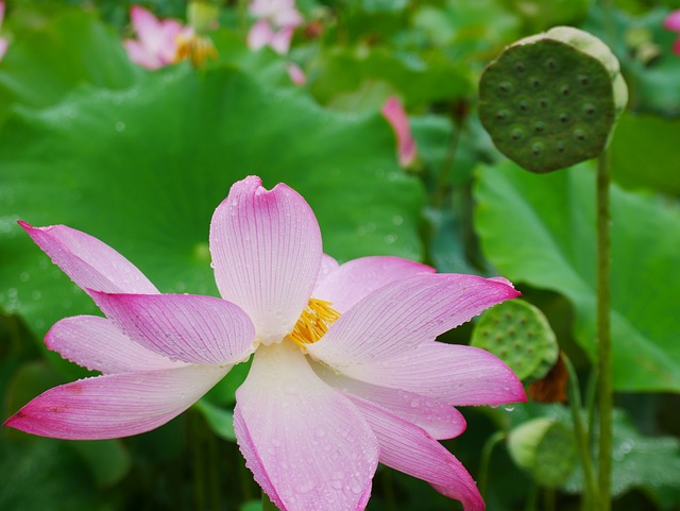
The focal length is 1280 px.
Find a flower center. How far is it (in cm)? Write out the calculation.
Pixel: (313, 322)
Endpoints: (296, 342), (329, 302)
Apparent size = √((329 - 296)² + (342 - 302)²) = 52 px
Real size ≈ 2.8 cm
Distance from the camera = focal length · real size / apparent size = 1280 · 2.8 / 52 = 68.9 cm
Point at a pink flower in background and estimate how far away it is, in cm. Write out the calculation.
Pixel: (400, 130)
Endpoints: (390, 97), (410, 164)
Apparent size = √((410 - 390)² + (164 - 97)²) = 70 px
Real size ≈ 7.5 cm
Distance from the camera = focal length · real size / apparent size = 1280 · 7.5 / 70 = 137.1 cm
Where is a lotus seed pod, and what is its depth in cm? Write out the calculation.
Pixel: (553, 99)
Endpoints: (493, 140), (614, 56)
Apparent size = √((614 - 493)² + (140 - 56)²) = 147 px
Real size ≈ 8.4 cm
Distance from the camera = focal length · real size / apparent size = 1280 · 8.4 / 147 = 73.1 cm
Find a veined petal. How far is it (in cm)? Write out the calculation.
Pixel: (115, 404)
Endpoints: (6, 425), (230, 368)
Apparent size = √((230 - 6)² + (425 - 368)²) = 231 px
Real size ≈ 11.0 cm
Distance from the camera = focal length · real size / apparent size = 1280 · 11.0 / 231 = 61.0 cm
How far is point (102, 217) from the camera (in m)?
1.115
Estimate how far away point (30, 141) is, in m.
1.179
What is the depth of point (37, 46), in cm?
147.1
